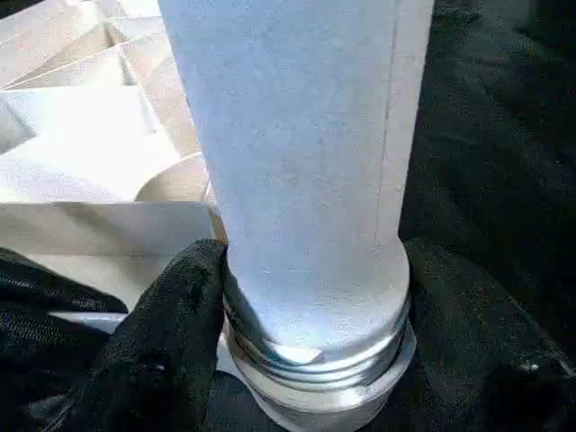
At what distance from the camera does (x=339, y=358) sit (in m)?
0.08

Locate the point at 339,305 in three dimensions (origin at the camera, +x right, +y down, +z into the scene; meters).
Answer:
(0.012, 0.019, 0.078)

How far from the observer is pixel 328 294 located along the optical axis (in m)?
0.08

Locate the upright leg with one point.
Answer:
(306, 162)

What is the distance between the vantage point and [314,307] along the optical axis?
0.08 metres

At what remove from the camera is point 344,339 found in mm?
80

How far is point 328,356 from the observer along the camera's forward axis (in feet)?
0.27

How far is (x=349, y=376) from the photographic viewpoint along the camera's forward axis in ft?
0.27

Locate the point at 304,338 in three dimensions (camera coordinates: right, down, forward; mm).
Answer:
(4, 27, 81)

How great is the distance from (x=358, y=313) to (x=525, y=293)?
0.12m

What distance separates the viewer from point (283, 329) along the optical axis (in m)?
0.08

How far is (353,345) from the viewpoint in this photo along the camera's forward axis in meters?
0.08
